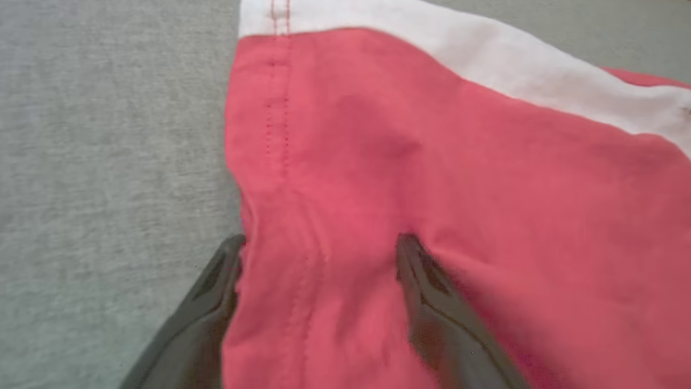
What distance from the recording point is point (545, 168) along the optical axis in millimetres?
130

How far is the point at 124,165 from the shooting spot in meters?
0.102

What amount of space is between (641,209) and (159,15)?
187 mm

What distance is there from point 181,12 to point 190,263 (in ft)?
0.349

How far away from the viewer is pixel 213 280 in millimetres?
85

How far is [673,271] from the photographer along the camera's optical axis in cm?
12.3

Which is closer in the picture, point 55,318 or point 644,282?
point 55,318

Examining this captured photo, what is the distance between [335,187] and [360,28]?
0.186 ft

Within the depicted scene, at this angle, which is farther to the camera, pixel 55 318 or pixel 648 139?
pixel 648 139

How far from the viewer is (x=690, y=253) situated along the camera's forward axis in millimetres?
128

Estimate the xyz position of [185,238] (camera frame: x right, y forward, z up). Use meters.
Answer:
(-0.042, 0.096, -0.011)

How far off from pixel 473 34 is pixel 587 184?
0.065m

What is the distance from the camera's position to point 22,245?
83 mm

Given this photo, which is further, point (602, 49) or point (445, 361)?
point (602, 49)

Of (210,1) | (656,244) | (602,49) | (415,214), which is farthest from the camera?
(602,49)

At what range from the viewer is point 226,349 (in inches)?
3.03

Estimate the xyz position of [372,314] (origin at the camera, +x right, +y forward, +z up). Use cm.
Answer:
(0.7, 9.2, -3.0)

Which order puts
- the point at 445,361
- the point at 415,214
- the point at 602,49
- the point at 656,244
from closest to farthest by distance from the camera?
the point at 445,361 → the point at 415,214 → the point at 656,244 → the point at 602,49

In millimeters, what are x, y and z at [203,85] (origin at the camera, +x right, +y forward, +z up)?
(-48, 127, 37)

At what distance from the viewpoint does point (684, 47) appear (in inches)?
12.29

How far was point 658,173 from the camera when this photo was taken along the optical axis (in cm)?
14.0

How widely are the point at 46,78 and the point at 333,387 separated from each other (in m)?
0.123

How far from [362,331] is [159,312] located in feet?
0.158
